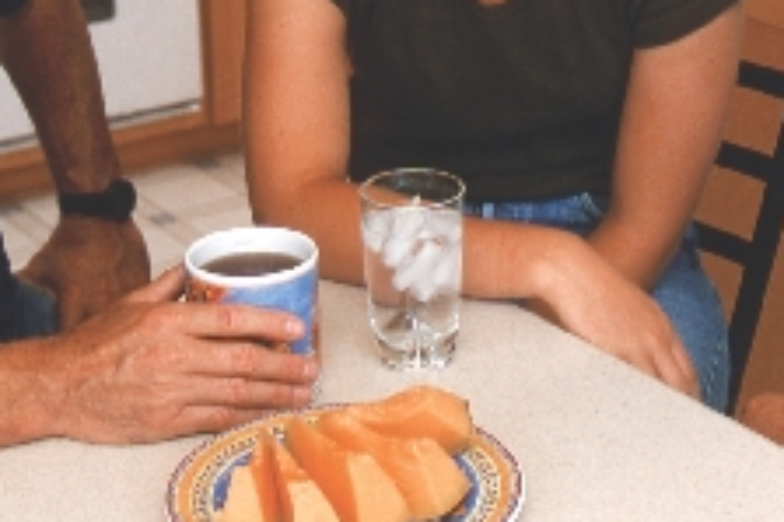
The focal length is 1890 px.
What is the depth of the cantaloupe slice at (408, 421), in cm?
130.0
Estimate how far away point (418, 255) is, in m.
1.478
